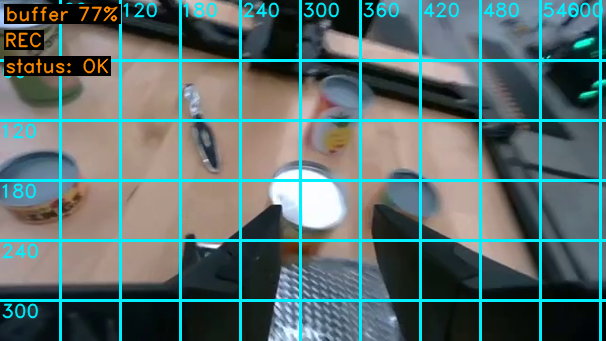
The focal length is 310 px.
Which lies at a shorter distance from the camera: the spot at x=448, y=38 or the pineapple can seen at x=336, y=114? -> The pineapple can seen at x=336, y=114
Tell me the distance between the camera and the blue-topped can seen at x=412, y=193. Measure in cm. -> About 33.9 cm
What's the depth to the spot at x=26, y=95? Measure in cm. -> About 35.2 cm
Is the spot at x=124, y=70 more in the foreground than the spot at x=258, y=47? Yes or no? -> Yes
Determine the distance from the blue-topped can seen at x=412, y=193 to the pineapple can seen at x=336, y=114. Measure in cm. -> About 12.6 cm
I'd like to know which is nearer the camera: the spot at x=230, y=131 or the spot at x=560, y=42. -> The spot at x=230, y=131
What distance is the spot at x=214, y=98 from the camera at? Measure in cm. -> About 44.2 cm
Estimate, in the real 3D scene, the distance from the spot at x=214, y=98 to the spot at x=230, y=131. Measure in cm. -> About 6.9 cm
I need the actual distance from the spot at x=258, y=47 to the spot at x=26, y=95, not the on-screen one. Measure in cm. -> About 31.2 cm
